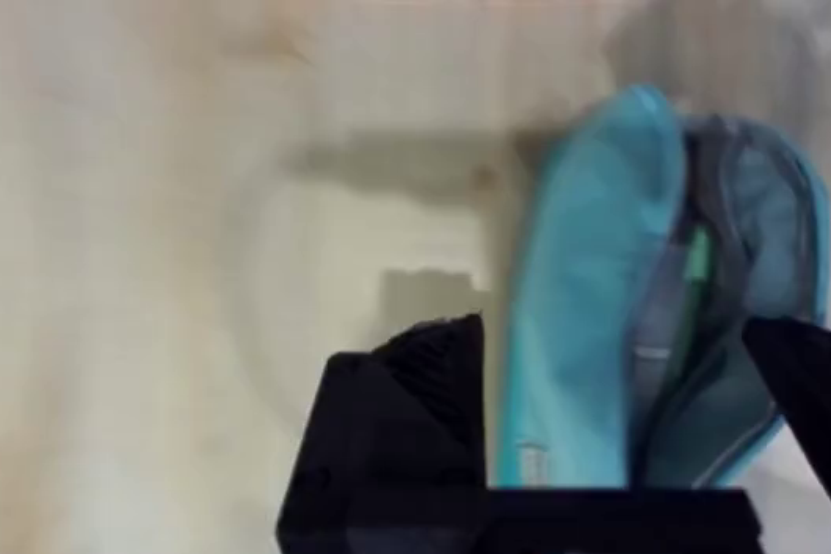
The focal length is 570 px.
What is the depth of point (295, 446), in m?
0.311
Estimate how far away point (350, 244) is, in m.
0.296
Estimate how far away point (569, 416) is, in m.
0.240
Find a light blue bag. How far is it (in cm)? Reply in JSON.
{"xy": [656, 399], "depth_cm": 27.2}
